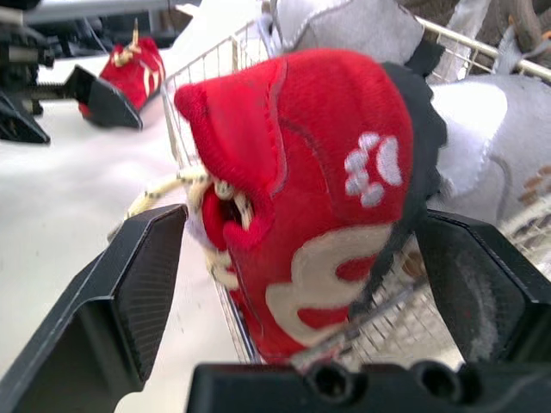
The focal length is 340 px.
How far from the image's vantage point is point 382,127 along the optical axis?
0.087m

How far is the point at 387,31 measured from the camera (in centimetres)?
15.1

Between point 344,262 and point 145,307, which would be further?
point 344,262

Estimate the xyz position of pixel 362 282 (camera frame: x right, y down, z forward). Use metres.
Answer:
(0.028, 0.025, 0.108)

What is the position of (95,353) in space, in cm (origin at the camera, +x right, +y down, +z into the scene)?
(-3.3, 2.7, 6.0)

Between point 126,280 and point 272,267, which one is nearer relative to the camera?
point 126,280

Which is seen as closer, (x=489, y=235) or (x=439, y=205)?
(x=489, y=235)

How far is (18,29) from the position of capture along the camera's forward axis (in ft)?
0.732

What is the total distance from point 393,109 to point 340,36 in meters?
0.078

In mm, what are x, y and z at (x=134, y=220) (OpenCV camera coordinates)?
(-33, 4, 79)

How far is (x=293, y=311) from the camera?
111mm

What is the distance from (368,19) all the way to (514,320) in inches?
5.27

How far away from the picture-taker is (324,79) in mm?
86

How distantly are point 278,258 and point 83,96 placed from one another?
0.248 metres

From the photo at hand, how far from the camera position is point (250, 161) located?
0.282ft

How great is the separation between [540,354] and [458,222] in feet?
0.102

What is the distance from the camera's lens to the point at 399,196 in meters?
0.092

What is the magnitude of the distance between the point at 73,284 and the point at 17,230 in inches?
11.63

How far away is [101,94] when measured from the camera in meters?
0.260

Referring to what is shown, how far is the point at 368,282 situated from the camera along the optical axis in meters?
0.109

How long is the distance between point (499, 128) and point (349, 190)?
61 mm
